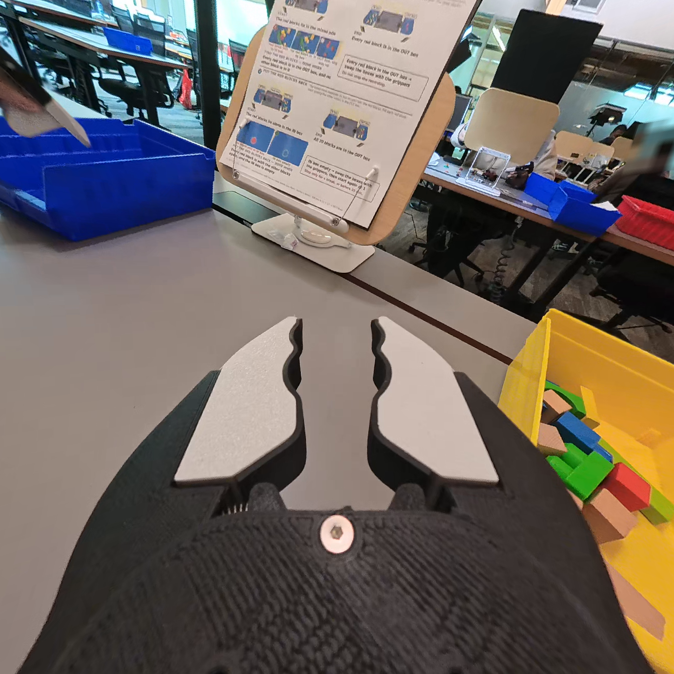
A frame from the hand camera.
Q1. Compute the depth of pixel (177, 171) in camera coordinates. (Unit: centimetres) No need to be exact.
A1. 48cm.

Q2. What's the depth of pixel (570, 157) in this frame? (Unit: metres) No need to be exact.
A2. Roughly 2.95m from the viewpoint.

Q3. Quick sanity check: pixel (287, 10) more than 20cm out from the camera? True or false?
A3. true

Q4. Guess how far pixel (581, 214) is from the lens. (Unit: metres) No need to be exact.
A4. Close to 1.18m.

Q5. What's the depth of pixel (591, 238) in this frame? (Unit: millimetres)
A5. The depth is 1222mm.

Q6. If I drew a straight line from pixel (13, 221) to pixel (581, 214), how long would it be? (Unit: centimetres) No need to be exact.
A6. Around 171cm.

